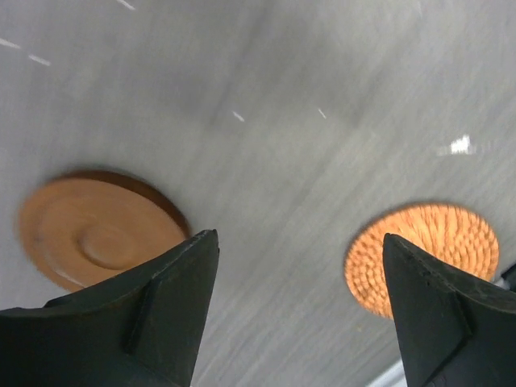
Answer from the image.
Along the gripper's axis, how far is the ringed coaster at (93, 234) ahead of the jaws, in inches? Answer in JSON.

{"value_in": 1.7}

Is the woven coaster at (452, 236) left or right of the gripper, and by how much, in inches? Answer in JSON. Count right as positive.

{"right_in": 4.0}

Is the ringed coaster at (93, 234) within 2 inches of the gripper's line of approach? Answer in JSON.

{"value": false}

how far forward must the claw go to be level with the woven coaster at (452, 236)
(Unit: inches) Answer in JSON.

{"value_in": 1.8}

